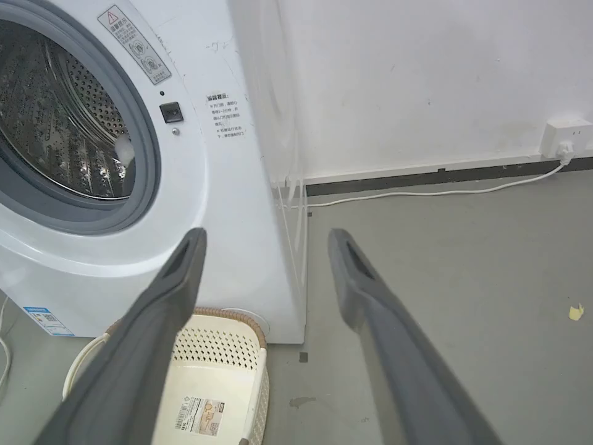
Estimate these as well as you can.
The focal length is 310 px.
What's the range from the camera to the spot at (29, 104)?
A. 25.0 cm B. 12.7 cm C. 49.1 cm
C.
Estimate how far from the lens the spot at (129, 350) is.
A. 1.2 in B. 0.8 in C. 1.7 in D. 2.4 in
D.
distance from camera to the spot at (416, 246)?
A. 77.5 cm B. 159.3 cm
A.
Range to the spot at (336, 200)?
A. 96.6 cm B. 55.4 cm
A.
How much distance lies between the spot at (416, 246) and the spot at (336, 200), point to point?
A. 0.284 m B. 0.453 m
A.
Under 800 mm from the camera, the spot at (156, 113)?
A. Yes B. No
A.
